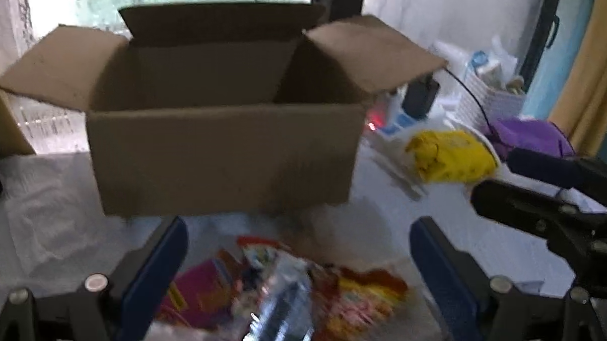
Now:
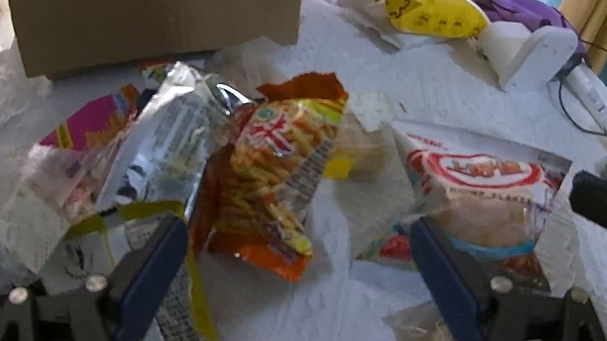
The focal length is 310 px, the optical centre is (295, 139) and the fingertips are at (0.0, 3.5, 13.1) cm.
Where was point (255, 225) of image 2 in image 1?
out of view
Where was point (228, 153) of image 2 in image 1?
[324, 321]
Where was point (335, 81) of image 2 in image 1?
[401, 281]
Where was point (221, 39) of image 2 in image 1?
[288, 204]
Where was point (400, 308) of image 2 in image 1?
out of view
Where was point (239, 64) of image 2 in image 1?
[310, 231]
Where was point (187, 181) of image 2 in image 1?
out of view
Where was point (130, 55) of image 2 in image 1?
[209, 212]
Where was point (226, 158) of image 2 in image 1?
[323, 324]
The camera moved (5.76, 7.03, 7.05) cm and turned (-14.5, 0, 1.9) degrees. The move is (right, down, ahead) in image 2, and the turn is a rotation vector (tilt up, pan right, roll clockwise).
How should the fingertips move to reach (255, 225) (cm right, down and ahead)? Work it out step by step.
Match in image 1: out of view, so can't triangulate
Estimated depth ≈ 13.7 cm
Right of the camera ≈ -1.8 cm
Down from the camera ≈ 4.0 cm
Offset = (right, down, depth) − fingertips = (-1.8, 4.0, 13.7) − (0.0, 3.5, 13.1) = (-1.8, 0.5, 0.6) cm
Between the fingers? maybe
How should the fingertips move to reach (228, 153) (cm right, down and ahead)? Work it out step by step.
Match in image 1: (324, 321)
Lens distortion: too large to triangulate
Estimated depth ≈ 14.7 cm
Right of the camera = (x − centre x) × depth ÷ focal length = (228 − 295) × 14.7 ÷ 310 = -3.2 cm
Down from the camera = (y − centre y) × depth ÷ focal length = (153 − 139) × 14.7 ÷ 310 = 0.7 cm
Offset = (right, down, depth) − fingertips = (-3.2, 0.7, 14.7) − (0.0, 3.5, 13.1) = (-3.2, -2.8, 1.6) cm
Between the fingers? no
